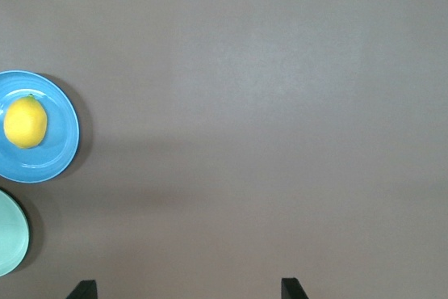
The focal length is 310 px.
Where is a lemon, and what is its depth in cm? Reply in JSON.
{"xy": [25, 125], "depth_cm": 51.2}
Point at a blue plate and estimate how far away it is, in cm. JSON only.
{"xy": [35, 164], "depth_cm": 57.9}
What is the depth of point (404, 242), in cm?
61.5
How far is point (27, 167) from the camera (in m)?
0.578
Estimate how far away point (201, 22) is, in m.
0.541
